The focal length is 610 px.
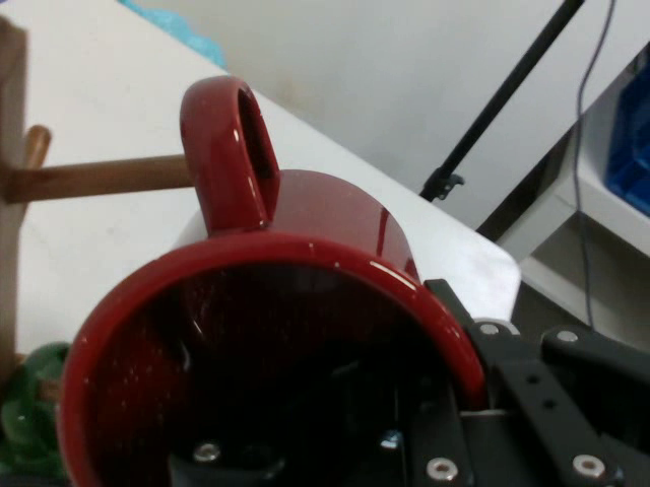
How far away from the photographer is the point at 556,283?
1233 mm

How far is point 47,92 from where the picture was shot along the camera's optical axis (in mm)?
563

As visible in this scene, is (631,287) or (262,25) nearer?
(262,25)

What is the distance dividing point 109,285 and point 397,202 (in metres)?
0.32

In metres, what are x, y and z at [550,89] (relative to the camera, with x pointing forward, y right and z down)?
(0.964, 0.351, -0.239)

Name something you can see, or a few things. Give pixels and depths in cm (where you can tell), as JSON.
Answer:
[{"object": "wooden peg", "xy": [103, 178], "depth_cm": 15.7}, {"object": "red mug", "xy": [275, 336]}]

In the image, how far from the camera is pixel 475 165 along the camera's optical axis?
3.613 ft

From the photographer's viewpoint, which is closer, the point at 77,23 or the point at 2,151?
the point at 2,151

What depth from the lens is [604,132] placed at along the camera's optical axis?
1146 millimetres

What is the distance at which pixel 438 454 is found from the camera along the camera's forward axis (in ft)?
0.33

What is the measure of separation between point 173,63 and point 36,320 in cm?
33.2

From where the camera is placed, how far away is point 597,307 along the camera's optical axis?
125.9cm

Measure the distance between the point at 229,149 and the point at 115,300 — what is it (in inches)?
1.56

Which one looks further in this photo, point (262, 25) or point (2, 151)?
point (262, 25)

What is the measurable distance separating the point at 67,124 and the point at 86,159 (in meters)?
0.04

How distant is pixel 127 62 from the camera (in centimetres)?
62.9

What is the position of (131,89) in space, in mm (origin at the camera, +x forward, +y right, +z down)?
(607, -190, -151)

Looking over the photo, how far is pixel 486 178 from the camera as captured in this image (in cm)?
111.4
